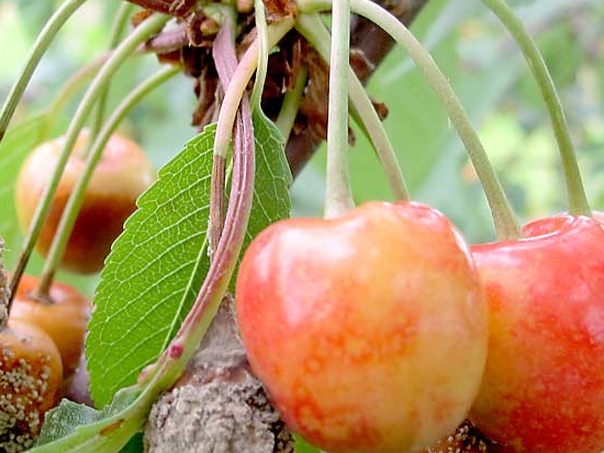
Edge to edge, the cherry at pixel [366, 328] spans 0.8 in.
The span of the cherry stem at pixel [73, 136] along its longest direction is 1.3 in.
